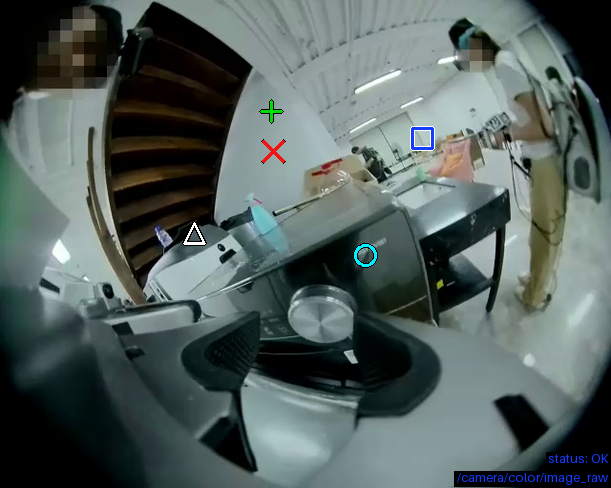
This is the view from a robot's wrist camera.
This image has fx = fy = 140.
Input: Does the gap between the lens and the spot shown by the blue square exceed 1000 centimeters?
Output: No
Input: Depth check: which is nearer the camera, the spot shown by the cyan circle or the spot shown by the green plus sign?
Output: spot shown by the cyan circle
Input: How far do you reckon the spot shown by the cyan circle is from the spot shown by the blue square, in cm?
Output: 853
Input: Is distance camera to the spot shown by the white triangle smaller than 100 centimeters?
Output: Yes
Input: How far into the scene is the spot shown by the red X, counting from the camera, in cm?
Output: 140
